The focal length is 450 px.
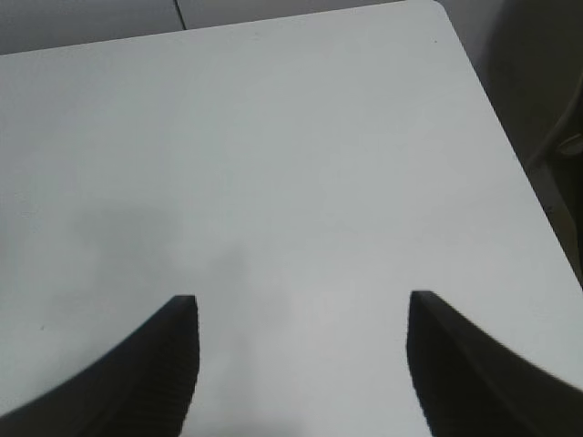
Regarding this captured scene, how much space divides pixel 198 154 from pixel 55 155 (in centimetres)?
15.9

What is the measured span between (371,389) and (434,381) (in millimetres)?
276

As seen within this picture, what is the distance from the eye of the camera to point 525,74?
91.2 centimetres

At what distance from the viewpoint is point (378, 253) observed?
42.3 centimetres

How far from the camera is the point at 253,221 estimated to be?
0.449 metres

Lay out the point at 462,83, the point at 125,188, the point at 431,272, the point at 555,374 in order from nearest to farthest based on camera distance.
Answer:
the point at 555,374 < the point at 431,272 < the point at 125,188 < the point at 462,83

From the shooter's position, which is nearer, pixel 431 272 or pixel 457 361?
pixel 457 361

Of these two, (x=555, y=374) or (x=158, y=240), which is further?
(x=158, y=240)

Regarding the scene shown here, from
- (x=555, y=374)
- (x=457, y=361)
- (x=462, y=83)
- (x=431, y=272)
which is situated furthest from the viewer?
(x=462, y=83)

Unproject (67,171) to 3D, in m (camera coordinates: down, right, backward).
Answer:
(-0.034, -0.242, -0.496)

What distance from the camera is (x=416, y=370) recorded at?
0.112 m

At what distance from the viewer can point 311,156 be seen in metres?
0.497

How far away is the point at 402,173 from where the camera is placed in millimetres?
478

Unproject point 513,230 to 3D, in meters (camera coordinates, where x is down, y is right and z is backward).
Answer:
(0.026, 0.208, -0.432)

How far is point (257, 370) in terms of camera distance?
14.41 inches

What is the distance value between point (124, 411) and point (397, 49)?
23.64 inches

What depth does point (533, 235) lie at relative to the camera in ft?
1.405

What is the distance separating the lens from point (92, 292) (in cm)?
41.1

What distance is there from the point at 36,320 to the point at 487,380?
0.415m

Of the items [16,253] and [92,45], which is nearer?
[16,253]

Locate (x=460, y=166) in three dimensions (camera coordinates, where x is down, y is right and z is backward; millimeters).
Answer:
(-39, 177, -481)

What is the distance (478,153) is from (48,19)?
0.615 metres

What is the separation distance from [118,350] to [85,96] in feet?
1.810
